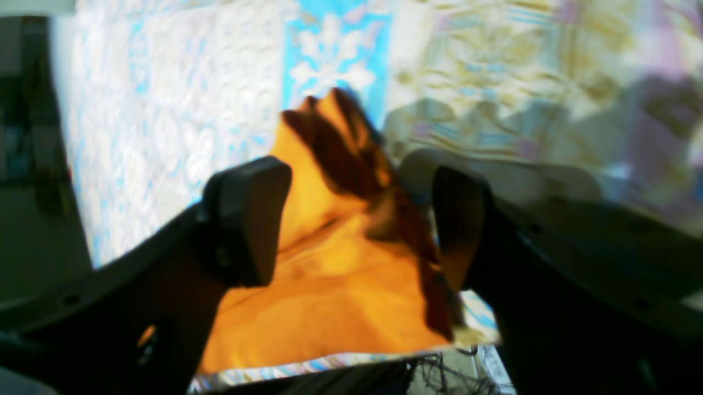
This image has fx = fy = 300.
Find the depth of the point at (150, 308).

6.4 cm

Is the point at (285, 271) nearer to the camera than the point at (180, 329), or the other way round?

the point at (180, 329)

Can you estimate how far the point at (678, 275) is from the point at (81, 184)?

103.0 cm

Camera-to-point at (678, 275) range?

9.1 cm

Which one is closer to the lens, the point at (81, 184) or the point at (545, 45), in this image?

the point at (545, 45)

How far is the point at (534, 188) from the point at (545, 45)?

5.1 cm

